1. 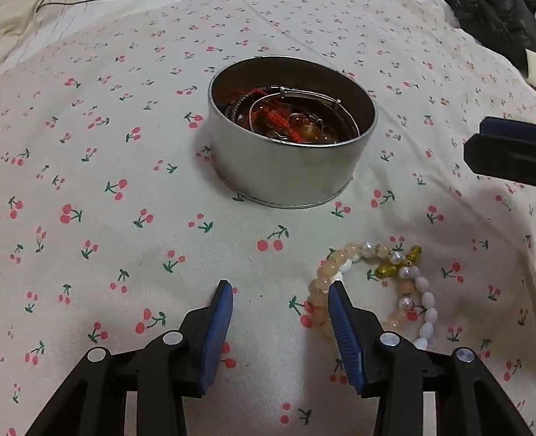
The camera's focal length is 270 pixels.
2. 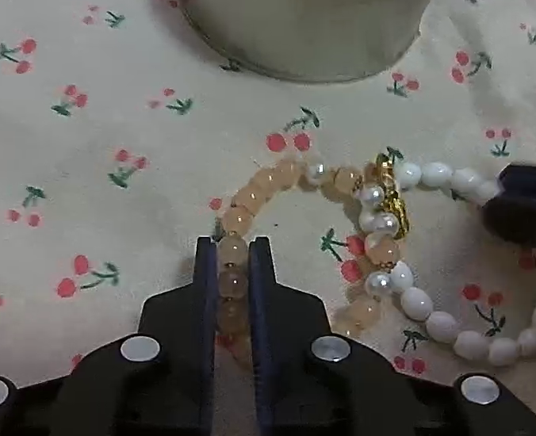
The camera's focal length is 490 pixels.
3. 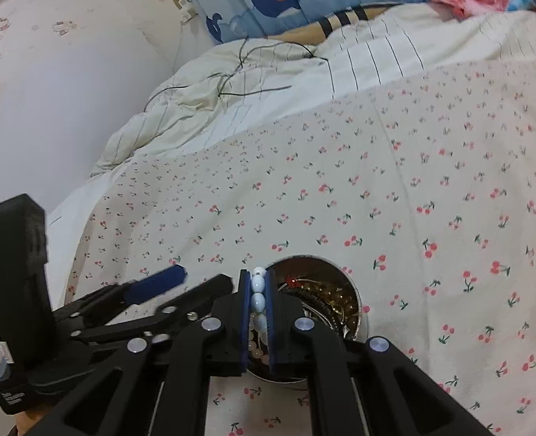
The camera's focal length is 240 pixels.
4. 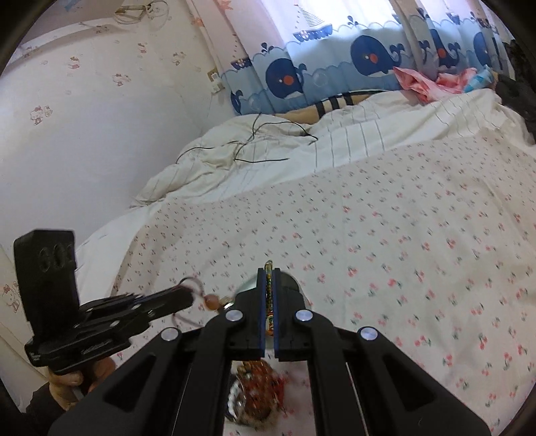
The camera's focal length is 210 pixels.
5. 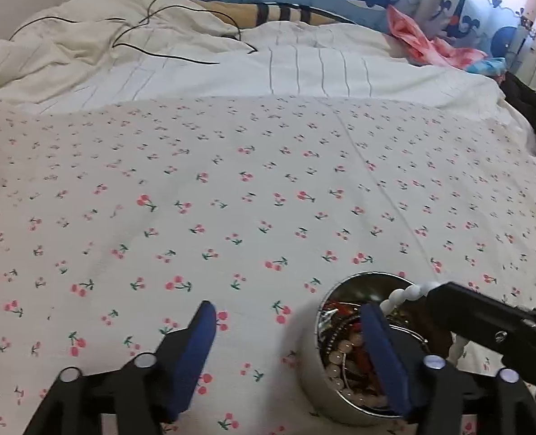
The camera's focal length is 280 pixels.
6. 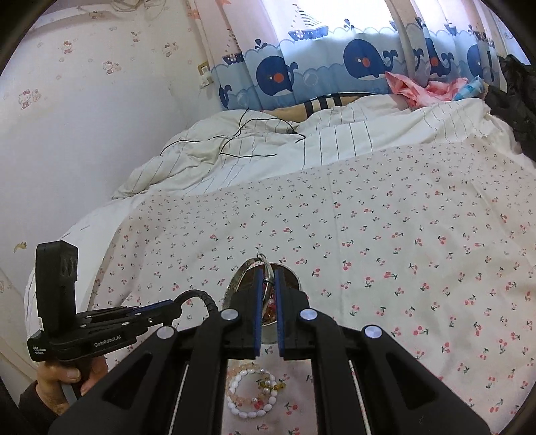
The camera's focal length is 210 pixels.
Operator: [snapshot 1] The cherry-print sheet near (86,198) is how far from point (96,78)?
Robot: 15.7cm
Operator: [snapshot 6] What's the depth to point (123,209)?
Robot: 54.6cm
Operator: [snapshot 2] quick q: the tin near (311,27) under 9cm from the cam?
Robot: nope
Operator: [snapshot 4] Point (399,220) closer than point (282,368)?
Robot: nope
